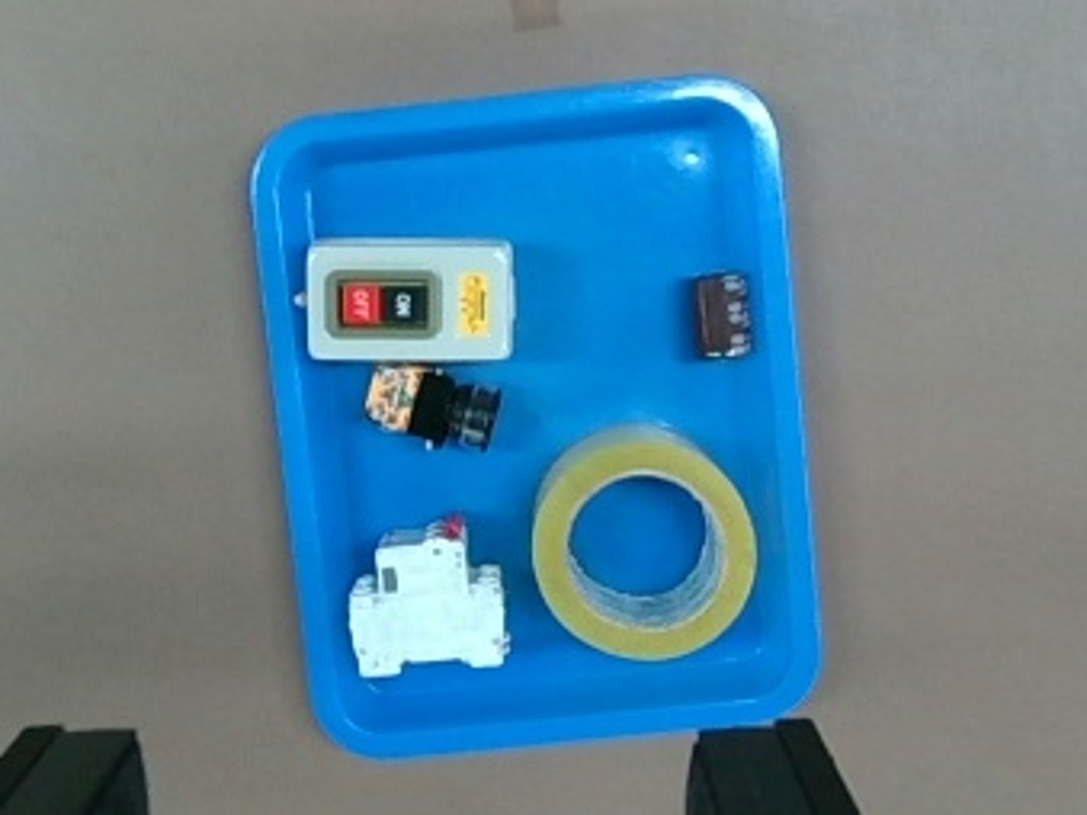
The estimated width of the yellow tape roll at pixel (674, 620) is 109 mm.
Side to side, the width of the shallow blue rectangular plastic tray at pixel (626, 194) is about 265 mm.
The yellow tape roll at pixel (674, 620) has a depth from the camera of 631 mm.
